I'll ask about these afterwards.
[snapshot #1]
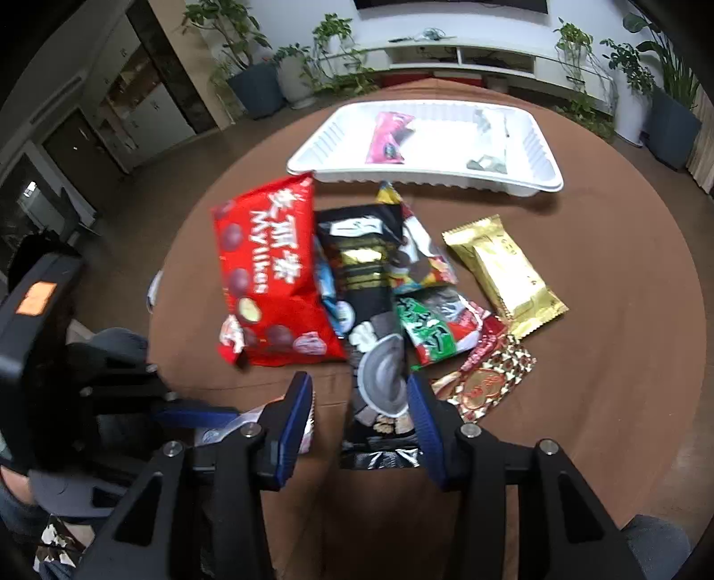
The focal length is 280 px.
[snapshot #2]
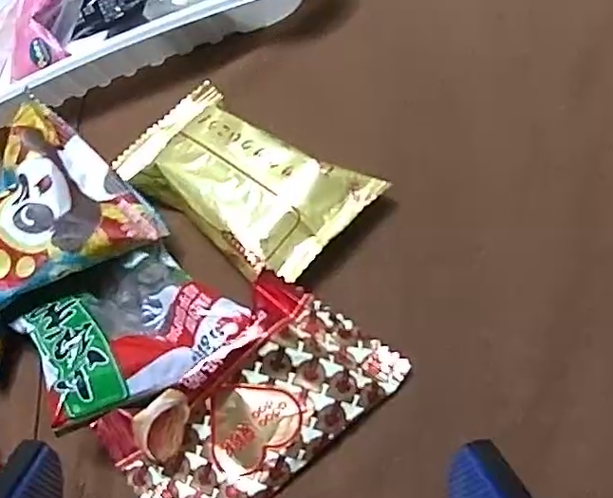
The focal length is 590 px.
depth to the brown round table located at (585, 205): 159 mm
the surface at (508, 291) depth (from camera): 152 mm
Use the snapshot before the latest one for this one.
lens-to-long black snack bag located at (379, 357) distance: 129 mm
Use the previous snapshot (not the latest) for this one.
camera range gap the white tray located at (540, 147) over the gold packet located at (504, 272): 41 mm
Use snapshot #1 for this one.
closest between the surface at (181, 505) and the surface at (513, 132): The surface at (181, 505)
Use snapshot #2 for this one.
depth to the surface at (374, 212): 179 mm
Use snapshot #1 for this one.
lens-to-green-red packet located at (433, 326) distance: 151 mm
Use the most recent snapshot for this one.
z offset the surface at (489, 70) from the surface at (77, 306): 30 mm
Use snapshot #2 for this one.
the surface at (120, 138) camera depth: 241 mm
